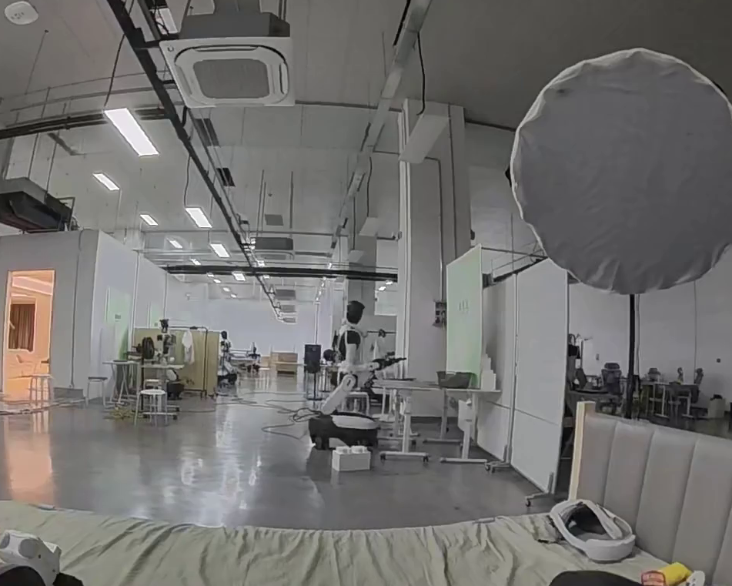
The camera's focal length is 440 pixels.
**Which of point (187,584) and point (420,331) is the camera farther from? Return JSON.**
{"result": "point (420,331)"}

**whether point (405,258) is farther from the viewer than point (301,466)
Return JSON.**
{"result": true}

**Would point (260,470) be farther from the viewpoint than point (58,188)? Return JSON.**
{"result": false}

